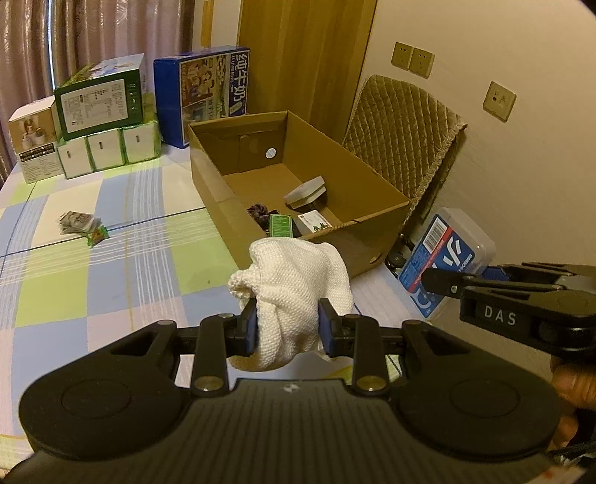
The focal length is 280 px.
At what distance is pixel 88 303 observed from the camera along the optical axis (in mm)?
316

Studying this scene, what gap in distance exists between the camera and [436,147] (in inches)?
27.53

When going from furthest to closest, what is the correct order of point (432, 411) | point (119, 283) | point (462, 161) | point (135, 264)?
point (462, 161), point (135, 264), point (119, 283), point (432, 411)

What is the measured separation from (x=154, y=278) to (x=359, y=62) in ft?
3.386

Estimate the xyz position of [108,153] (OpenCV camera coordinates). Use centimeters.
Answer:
(-42.0, -19.2, 52.4)

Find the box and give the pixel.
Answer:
[298, 178]

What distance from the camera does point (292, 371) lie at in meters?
0.304

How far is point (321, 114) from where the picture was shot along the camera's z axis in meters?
1.017

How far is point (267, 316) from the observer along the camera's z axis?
127mm

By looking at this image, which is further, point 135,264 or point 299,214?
point 299,214

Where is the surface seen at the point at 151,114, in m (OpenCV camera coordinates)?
(-0.339, -0.296, 0.568)

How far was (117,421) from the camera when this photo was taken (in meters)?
0.040

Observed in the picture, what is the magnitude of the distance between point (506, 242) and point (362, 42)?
0.863 m

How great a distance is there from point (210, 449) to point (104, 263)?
43.7cm

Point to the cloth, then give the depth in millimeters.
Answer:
(294, 283), 137 millimeters

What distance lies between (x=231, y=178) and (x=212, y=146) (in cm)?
8.3

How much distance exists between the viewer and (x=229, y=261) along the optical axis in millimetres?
415

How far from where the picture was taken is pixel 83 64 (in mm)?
954

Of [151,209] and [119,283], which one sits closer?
[119,283]
